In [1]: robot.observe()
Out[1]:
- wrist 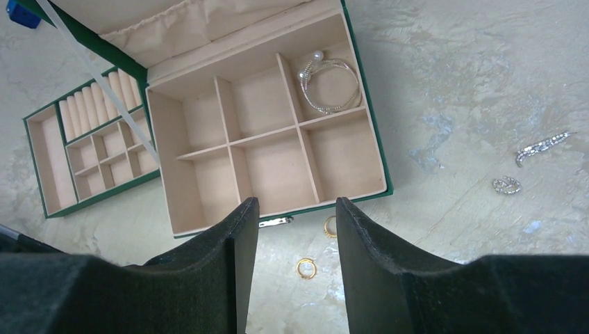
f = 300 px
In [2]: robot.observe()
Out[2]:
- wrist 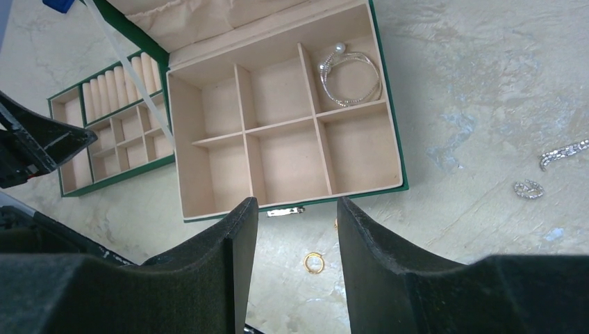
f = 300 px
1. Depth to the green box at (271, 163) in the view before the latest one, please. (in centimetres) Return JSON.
{"value_cm": 34.3}
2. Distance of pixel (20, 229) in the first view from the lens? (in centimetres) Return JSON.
{"value_cm": 47.6}
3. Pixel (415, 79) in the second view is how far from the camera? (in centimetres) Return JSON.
{"value_cm": 30.3}
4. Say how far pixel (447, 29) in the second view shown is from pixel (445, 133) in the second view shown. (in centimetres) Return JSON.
{"value_cm": 10.3}
